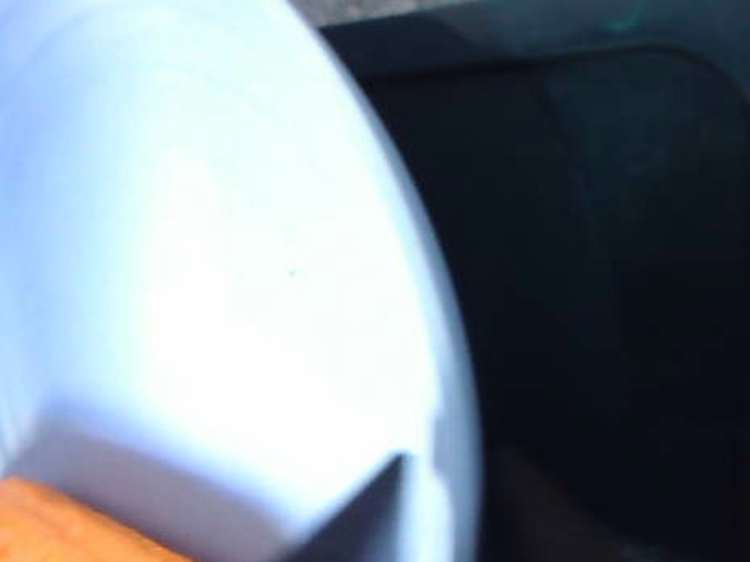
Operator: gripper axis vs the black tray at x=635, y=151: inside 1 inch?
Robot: No.
